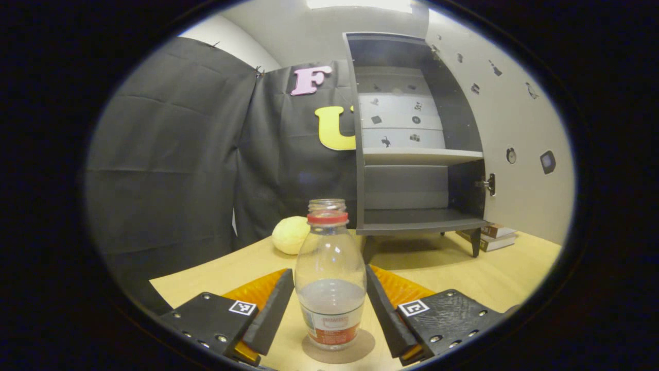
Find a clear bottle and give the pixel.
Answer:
[331,278]

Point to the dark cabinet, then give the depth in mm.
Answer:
[412, 155], 374 mm

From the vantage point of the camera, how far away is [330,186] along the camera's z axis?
868mm

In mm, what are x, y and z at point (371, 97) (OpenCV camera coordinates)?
(199, -480, 648)

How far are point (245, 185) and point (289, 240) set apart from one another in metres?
0.65

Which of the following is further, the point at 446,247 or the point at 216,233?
the point at 216,233

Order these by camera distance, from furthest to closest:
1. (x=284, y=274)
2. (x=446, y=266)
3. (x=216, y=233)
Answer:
(x=216, y=233)
(x=446, y=266)
(x=284, y=274)

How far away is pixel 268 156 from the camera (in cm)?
93.6

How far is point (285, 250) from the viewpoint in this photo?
491mm

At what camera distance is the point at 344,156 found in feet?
2.77

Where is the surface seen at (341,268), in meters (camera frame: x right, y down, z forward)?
(0.010, 0.071, 0.113)

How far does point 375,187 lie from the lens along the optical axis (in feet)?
2.09

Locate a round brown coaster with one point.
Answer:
(363, 351)

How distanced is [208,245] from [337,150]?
939 mm

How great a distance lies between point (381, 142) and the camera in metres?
0.64

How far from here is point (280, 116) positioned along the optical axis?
3.049ft

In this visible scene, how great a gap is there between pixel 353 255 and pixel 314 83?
1.19 meters

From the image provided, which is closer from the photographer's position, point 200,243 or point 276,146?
point 200,243

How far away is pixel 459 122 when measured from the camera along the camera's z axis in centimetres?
40.4

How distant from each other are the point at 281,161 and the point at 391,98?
2.322 feet
